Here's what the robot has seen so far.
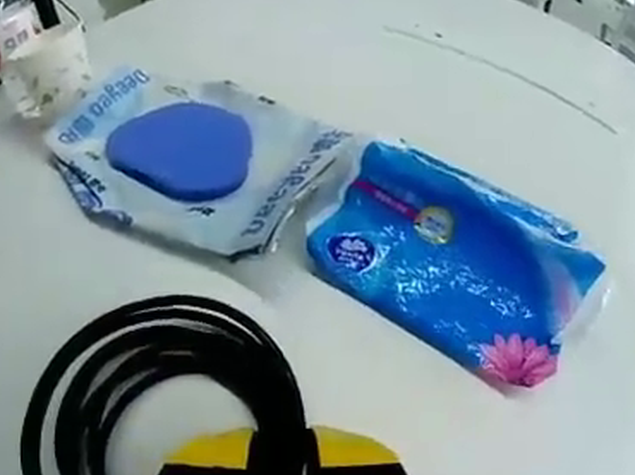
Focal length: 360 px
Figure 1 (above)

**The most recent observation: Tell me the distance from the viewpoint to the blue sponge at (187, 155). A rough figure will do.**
roughly 8 in

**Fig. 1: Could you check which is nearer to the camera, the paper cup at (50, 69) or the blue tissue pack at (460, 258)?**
the blue tissue pack

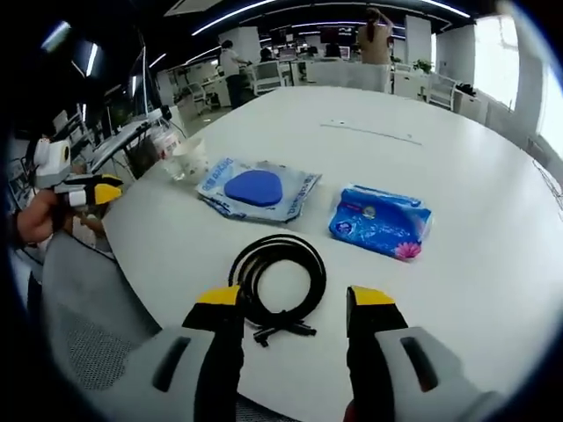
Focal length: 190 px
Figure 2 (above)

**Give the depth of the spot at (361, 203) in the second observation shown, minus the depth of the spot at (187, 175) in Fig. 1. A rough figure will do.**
2 in

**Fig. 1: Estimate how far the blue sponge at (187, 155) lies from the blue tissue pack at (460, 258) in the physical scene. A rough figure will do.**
roughly 6 in

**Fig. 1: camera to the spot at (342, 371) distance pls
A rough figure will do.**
roughly 5 in

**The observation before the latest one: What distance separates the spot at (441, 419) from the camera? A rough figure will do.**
roughly 5 in

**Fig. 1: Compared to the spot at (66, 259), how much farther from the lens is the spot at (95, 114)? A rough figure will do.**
roughly 2 in

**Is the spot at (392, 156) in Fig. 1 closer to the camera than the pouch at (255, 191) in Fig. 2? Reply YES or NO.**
YES

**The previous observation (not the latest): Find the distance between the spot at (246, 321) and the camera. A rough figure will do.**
roughly 5 in

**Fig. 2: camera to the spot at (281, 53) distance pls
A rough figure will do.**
roughly 102 in

